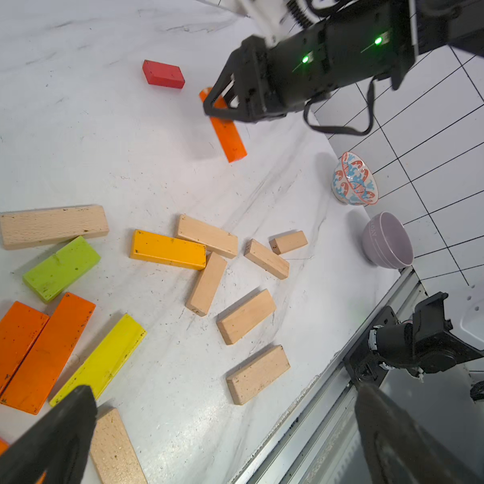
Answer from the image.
Please find the distance between the green block seen at 77,257 and the gripper's fingertips.
1) 0.219 metres 2) 0.051 metres 3) 0.454 metres 4) 0.106 metres
1)
I need to center on the long natural-wood block seen at 252,378. Shift left or right?
1) left 2) right
2)
Is the yellow rectangular wooden block seen at 161,249 left or right of the robot hand?
1) left 2) right
1)
Is the long natural-wood block seen at 252,378 still farther away than 0.1 metres along the line the tool tip is pointing?
1) No 2) Yes
2)
What is the projected distance from the fingertips to the yellow rectangular wooden block seen at 161,249 along the approach direction?
1) 0.063 metres 2) 0.116 metres 3) 0.215 metres 4) 0.397 metres
3)
